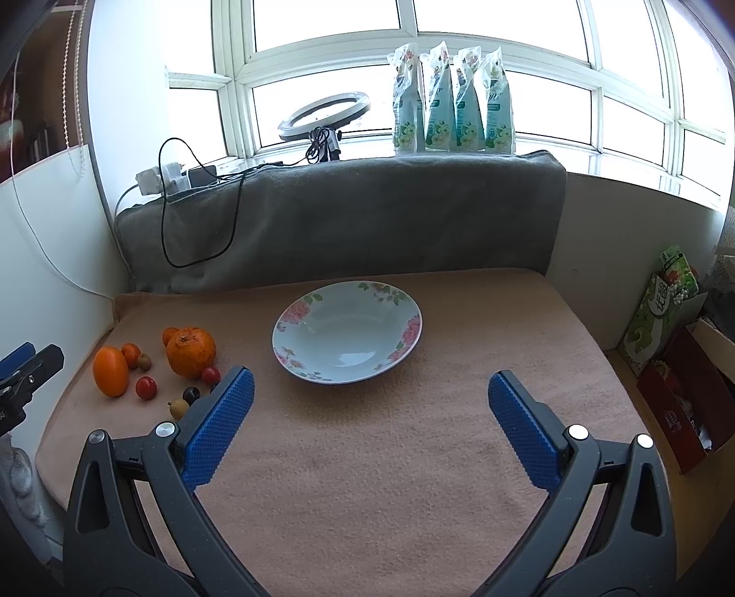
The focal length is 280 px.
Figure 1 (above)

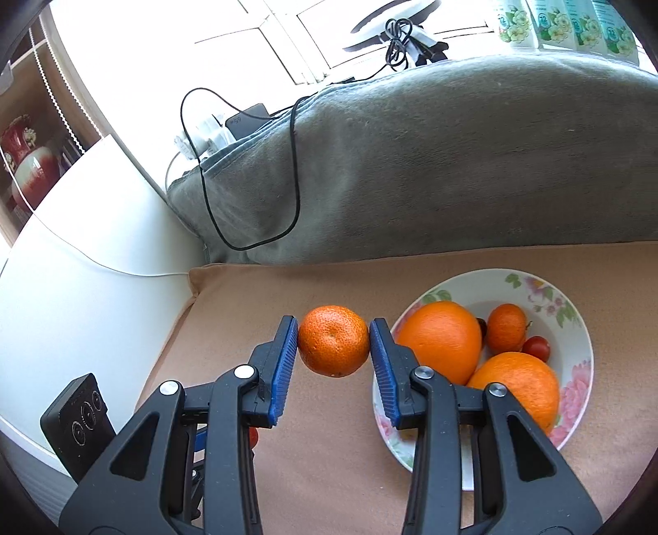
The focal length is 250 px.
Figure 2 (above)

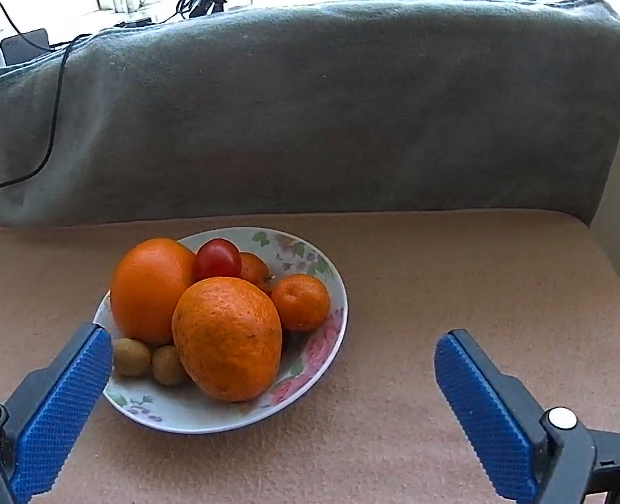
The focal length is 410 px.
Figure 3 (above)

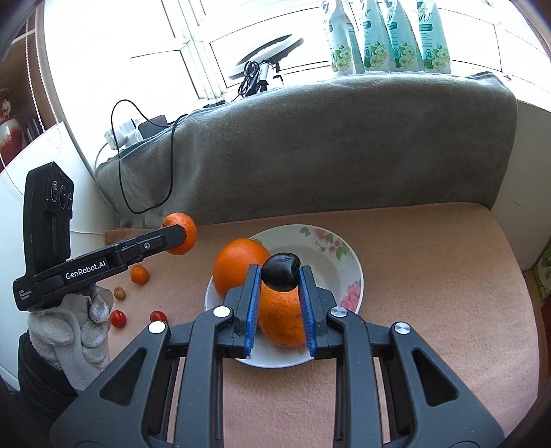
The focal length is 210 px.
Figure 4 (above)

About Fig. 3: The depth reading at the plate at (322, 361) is twenty-two centimetres.
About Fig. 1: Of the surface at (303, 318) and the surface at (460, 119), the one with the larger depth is the surface at (460, 119).
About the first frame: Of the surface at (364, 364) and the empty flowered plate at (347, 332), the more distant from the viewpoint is the empty flowered plate at (347, 332).
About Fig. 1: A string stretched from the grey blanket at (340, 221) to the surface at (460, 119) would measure thirty-three centimetres.
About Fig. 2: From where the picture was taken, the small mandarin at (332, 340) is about eleven centimetres away.
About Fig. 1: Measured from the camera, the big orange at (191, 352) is twenty-nine centimetres away.
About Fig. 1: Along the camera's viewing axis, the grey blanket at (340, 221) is thirty-eight centimetres out.
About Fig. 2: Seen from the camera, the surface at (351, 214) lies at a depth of twenty-three centimetres.
